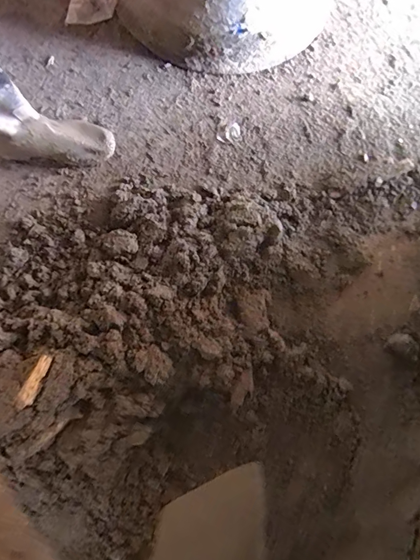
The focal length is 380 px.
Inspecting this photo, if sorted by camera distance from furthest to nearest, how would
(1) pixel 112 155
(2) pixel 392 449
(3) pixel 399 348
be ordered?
(1) pixel 112 155
(3) pixel 399 348
(2) pixel 392 449

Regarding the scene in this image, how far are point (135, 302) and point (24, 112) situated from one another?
43.4 cm

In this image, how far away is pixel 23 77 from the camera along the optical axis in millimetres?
918

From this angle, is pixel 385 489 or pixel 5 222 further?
pixel 5 222

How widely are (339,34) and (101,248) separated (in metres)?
0.83

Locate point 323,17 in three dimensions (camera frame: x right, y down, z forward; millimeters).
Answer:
(295, -685, 998)

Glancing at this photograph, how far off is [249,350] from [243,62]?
2.264 ft

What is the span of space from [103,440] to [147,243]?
1.212ft

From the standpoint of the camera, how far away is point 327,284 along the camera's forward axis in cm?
83.1

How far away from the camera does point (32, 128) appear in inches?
30.24

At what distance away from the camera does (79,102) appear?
2.968 feet

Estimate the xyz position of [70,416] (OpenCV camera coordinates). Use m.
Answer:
(-0.233, 0.227, 0.634)

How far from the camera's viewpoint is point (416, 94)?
97.2 centimetres

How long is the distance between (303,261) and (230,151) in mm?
313

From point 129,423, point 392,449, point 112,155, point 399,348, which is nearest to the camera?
point 129,423

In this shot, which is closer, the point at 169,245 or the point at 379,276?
the point at 169,245

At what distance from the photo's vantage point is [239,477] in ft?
1.43

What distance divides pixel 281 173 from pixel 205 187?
0.594 ft

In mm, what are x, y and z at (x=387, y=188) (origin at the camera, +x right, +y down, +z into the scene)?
(414, -213, 890)

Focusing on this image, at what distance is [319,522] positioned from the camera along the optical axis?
706mm

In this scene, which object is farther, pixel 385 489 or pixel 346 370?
pixel 346 370

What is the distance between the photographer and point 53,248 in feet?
2.67

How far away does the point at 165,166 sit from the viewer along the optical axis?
34.91 inches
